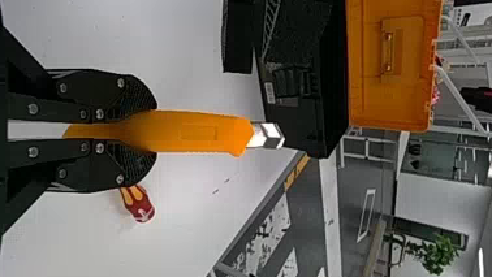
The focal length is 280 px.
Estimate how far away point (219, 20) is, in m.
0.51
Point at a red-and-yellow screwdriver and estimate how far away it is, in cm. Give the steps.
Position in the image: (136, 203)
Edges: (127, 207), (148, 198)
Size in pixels = sqrt((148 - 127)^2 + (207 - 198)^2) = 23 px
Physical size: about 2.9 cm
Distance from the camera = focal length * physical size / size in pixels = 280 * 2.9 / 23 = 35.3 cm
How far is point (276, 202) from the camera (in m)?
2.46
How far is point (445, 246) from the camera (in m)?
7.03
